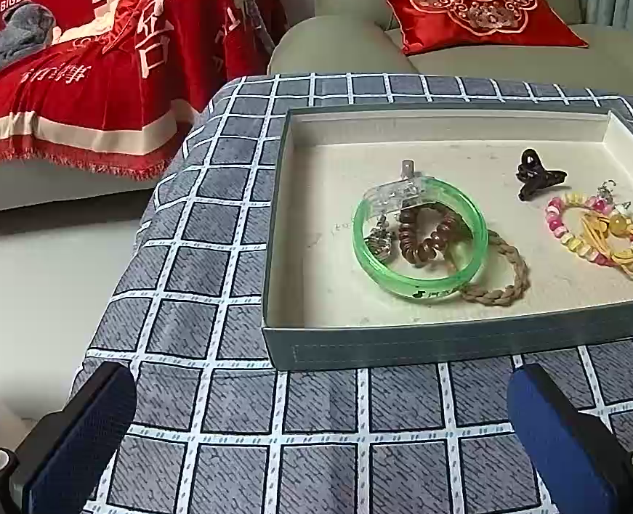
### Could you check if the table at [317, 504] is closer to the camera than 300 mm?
yes

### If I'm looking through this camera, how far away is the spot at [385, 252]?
Somewhere near 256 mm.

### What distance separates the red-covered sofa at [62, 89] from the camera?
843 mm from the camera.

